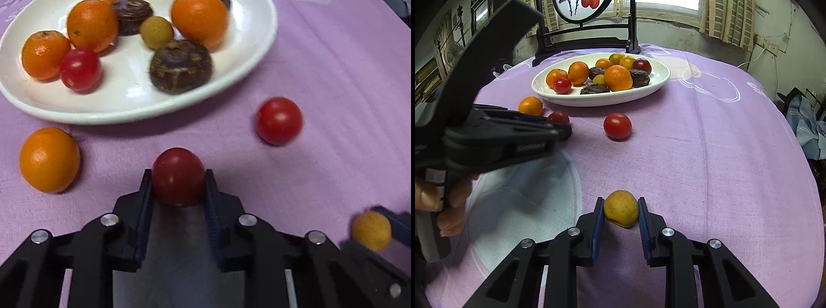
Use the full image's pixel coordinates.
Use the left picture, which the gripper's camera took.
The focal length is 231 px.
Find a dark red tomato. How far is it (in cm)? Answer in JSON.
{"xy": [177, 176], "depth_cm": 10.4}
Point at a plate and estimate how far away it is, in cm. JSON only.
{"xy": [120, 84], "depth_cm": 16.1}
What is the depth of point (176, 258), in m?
0.107
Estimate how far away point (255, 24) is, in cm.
17.6
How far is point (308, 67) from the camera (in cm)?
17.3
